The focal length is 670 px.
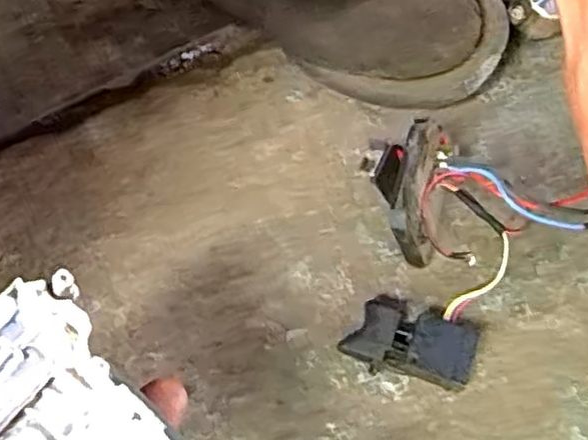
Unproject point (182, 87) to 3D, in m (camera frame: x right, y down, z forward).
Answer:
(-0.065, -0.077, 0.391)

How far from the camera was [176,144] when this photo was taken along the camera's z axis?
372 millimetres

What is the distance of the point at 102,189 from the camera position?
1.187 feet

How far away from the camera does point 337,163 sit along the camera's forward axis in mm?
358

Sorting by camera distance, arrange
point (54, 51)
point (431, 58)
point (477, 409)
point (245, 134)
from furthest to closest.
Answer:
point (54, 51), point (245, 134), point (431, 58), point (477, 409)

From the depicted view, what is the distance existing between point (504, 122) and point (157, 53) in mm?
208

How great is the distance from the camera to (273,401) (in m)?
0.31

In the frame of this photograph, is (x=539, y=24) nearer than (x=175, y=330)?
No

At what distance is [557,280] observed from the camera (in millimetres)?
323

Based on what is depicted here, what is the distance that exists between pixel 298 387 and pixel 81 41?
0.25 metres

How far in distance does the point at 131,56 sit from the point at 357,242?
0.604 feet

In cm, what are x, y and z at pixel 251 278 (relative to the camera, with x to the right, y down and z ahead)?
(-2.1, 2.9, 33.5)

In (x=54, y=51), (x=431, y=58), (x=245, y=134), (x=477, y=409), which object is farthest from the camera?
(x=54, y=51)

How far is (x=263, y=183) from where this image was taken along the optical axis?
35.7 cm

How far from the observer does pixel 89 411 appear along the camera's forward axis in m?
0.21

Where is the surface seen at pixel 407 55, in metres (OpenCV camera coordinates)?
(0.056, -0.082, 0.332)

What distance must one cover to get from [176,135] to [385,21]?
13.0 centimetres

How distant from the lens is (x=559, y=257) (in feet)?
1.08

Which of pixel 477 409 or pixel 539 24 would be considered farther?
pixel 539 24

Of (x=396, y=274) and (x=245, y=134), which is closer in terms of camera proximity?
(x=396, y=274)

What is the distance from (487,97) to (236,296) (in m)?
0.18

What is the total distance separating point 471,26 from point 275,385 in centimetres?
20.3

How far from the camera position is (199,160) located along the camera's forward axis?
1.204 ft
